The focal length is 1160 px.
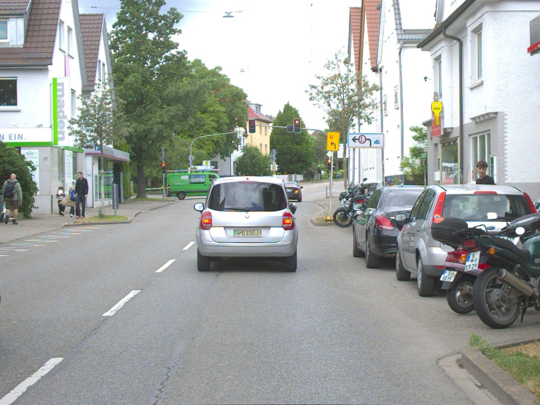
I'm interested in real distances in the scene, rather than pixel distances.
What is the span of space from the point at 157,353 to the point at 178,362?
1.46ft

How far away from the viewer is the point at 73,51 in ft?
183

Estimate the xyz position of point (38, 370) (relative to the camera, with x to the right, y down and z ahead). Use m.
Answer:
(-1.88, 1.35, 9.42)

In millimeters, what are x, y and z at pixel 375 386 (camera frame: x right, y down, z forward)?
(784, 1361, 8594)

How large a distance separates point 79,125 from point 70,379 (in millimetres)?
44520

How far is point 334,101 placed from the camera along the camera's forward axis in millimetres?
40877

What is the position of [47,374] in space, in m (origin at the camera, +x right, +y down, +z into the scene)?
(-1.76, 1.35, 9.17)

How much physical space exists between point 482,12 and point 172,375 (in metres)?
25.0

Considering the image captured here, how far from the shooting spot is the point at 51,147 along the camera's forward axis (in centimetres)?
5224

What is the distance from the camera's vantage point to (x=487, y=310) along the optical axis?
447 inches

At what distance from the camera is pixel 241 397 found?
8.25 meters

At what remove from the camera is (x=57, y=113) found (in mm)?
52278

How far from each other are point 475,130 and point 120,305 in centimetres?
2305

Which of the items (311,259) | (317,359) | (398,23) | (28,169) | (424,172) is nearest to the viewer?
(317,359)

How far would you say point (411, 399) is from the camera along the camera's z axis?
8095 mm

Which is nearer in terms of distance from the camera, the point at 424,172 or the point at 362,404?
the point at 362,404

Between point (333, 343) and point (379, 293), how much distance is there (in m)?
4.89

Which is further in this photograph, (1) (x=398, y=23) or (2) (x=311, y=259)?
(1) (x=398, y=23)

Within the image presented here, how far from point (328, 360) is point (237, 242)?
8386 mm

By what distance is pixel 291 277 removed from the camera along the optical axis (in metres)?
18.2

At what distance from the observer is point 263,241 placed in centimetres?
1817

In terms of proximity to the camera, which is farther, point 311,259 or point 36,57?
point 36,57

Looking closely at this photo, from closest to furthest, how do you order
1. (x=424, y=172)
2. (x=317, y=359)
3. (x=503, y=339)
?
1. (x=317, y=359)
2. (x=503, y=339)
3. (x=424, y=172)
